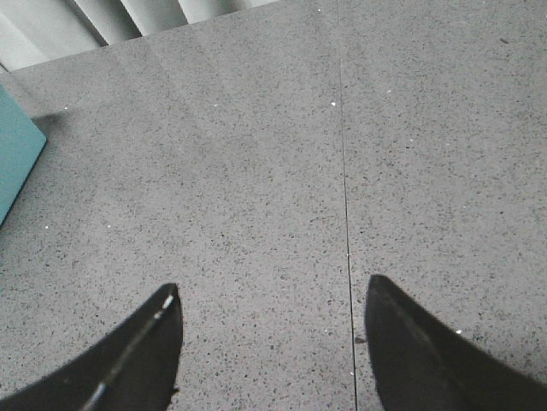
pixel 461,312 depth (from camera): 0.299 m.
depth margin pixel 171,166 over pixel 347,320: 0.160 m.
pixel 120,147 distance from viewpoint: 0.528 m.
